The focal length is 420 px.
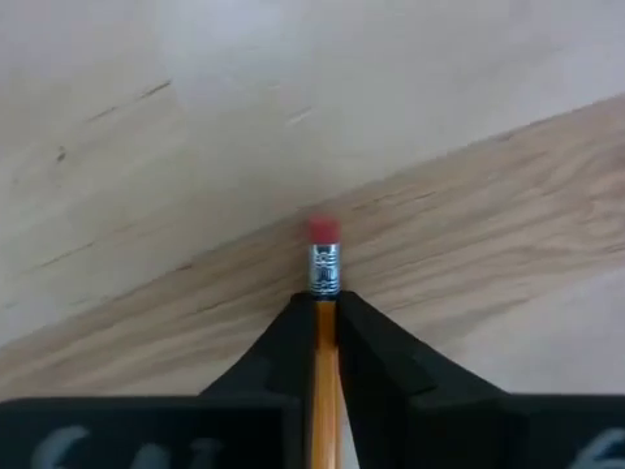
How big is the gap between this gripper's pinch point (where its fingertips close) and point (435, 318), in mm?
30

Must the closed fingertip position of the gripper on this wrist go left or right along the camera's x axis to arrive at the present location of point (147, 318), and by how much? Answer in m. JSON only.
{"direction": "left", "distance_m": 0.043}

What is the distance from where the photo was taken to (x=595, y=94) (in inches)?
4.28

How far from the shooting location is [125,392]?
0.104 metres

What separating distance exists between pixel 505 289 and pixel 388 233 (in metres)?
0.037

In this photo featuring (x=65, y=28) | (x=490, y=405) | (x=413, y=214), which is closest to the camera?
(x=490, y=405)

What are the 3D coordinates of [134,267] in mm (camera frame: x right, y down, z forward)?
(-42, 8, 98)

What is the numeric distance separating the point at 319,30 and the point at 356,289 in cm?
6.2

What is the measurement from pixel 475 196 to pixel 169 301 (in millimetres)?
81

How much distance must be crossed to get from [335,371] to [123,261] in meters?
0.058

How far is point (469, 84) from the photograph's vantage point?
103mm

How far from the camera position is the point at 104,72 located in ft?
0.288

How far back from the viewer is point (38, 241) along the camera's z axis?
92 millimetres

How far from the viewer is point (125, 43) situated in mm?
87

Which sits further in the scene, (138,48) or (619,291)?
(619,291)

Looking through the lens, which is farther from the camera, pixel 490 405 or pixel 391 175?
pixel 391 175

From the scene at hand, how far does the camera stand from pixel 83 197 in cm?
9.2

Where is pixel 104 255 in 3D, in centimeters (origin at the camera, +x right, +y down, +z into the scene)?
(-4.9, 0.5, 9.6)

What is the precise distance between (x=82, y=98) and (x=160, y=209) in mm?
29

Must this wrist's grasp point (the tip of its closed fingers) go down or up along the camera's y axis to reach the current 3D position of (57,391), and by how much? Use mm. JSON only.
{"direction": "down", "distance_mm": 19}

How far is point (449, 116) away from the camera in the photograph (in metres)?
0.103

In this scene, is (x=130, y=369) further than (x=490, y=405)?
Yes

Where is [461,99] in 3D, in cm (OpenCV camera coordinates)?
(3.5, -3.2, 10.3)

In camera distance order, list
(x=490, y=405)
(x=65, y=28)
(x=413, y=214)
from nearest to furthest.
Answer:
(x=490, y=405), (x=65, y=28), (x=413, y=214)

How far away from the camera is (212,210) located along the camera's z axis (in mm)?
98

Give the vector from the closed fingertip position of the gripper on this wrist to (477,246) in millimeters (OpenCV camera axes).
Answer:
(40, -17, 2)

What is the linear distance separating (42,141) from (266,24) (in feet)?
0.182
